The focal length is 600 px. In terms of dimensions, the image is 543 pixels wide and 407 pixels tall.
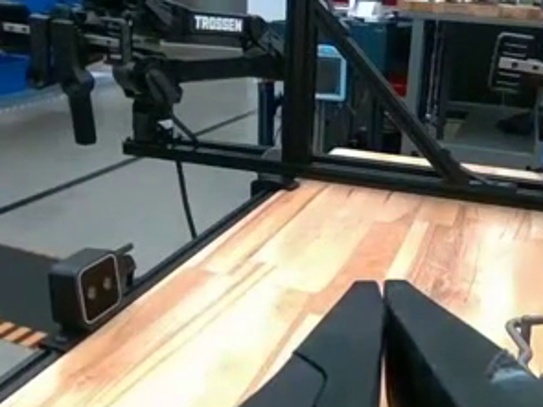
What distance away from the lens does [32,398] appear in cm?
39.1

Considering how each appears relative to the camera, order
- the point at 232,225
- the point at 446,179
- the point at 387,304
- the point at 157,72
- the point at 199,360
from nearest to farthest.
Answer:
the point at 387,304
the point at 199,360
the point at 232,225
the point at 446,179
the point at 157,72

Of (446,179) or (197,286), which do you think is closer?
(197,286)

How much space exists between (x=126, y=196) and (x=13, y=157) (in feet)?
3.433

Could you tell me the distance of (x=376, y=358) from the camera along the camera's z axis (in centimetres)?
7.4

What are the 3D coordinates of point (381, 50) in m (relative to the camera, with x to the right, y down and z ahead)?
(0.485, -0.667, 2.573)

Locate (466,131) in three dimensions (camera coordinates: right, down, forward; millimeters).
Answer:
(938, -344, 2796)

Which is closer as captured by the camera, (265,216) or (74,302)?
(74,302)

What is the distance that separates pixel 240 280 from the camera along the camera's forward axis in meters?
0.545

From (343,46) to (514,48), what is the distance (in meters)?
0.233

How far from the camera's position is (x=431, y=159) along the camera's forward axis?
0.763 meters

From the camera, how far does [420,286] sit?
0.533 m

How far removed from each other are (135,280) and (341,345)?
0.476 m

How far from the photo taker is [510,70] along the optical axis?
589 millimetres

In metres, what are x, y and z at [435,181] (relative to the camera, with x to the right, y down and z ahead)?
(0.216, -0.029, 0.771)

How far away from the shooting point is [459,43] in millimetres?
2848

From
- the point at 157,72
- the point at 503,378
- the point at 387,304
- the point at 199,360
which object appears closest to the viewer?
the point at 503,378

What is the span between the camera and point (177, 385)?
0.402 metres

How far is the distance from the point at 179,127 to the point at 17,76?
3169mm

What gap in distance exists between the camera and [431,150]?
0.757 metres

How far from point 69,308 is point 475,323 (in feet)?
1.030

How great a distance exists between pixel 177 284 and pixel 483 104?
9.196 ft

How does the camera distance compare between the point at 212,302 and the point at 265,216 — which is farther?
the point at 265,216
